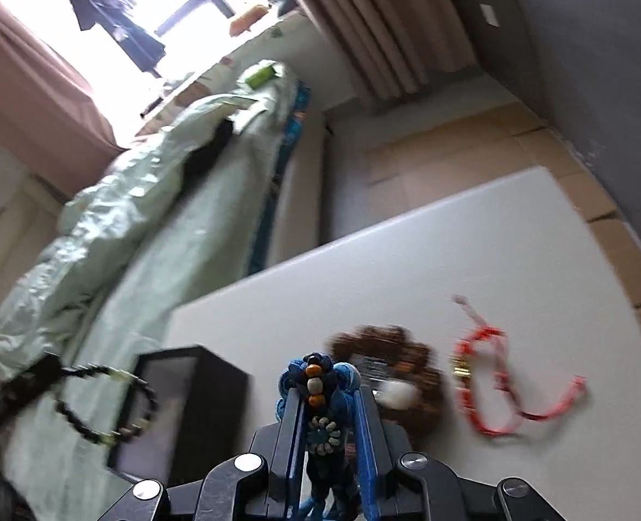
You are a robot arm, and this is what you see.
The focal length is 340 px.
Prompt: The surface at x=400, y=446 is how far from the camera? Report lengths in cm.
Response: The camera is 8.0 cm from the surface at x=400, y=446.

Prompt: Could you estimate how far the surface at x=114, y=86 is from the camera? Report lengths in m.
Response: 1.852 m from the camera.

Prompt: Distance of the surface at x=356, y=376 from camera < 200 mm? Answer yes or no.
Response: Yes

